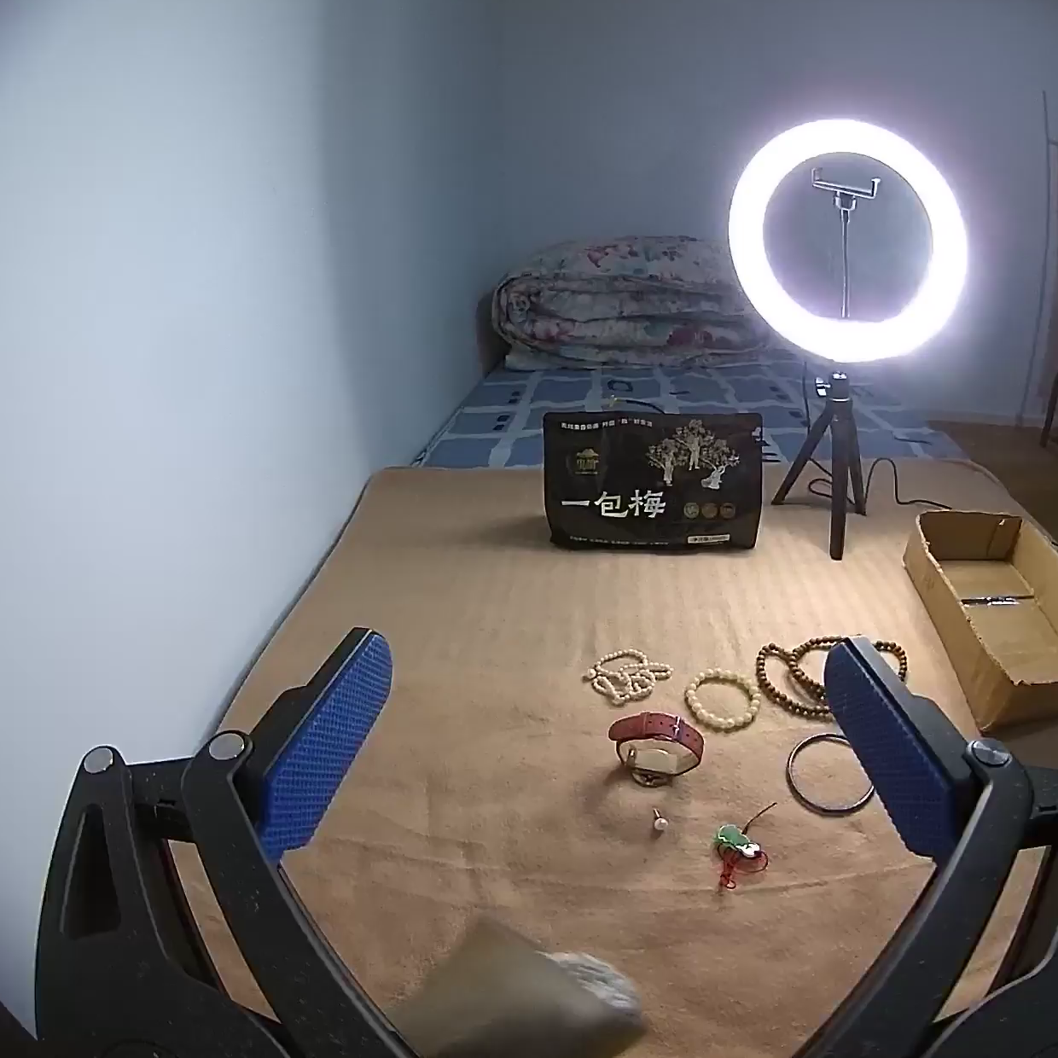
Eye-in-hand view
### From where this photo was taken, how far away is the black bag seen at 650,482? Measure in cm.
56.3 cm.

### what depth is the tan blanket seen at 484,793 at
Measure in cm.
31.5 cm.

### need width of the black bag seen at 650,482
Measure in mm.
145 mm.

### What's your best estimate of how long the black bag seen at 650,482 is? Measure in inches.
9.2 in.

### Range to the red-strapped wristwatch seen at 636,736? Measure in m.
0.310 m.

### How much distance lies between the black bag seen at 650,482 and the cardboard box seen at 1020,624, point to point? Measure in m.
0.437 m.

